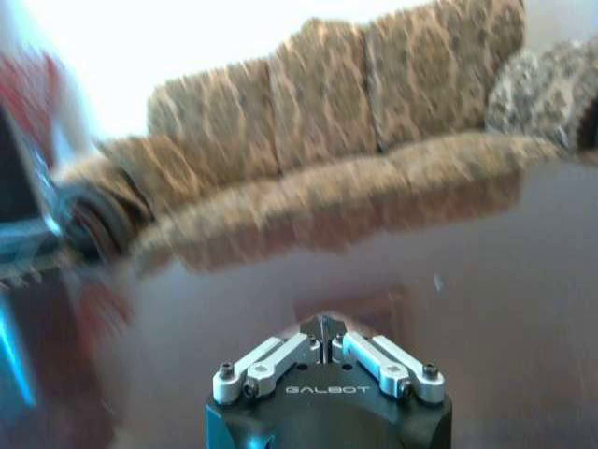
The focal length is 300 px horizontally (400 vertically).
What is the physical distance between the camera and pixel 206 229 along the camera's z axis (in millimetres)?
1173

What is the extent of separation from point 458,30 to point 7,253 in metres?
2.299

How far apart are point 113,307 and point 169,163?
98.1 centimetres

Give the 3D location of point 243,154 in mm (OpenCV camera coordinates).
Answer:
(-327, -313, 1686)

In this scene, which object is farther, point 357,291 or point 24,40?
point 24,40

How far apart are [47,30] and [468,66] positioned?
255.4 centimetres

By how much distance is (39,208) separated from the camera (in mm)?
2238

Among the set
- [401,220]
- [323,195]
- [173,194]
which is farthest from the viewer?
[173,194]

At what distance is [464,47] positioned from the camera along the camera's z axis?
149.4 centimetres

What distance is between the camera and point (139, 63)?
1966mm

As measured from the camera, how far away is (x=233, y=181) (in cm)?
169.4

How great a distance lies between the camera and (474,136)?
1.375 meters

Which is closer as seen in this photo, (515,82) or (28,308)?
(28,308)

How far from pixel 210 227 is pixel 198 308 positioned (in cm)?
70.9

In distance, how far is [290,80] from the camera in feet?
5.417

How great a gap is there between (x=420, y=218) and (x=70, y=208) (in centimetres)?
134.0

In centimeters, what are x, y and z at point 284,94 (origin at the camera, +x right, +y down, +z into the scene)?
(-9.8, -55.3, 166.0)

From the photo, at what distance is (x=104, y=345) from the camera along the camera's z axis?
46.3 cm

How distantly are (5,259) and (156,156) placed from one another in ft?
2.612

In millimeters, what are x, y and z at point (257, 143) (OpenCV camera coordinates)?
(-249, -358, 1679)

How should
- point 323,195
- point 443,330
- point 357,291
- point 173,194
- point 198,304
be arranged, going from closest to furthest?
1. point 443,330
2. point 357,291
3. point 198,304
4. point 323,195
5. point 173,194

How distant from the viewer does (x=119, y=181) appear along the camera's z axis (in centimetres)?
130.9

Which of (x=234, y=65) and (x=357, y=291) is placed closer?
(x=357, y=291)
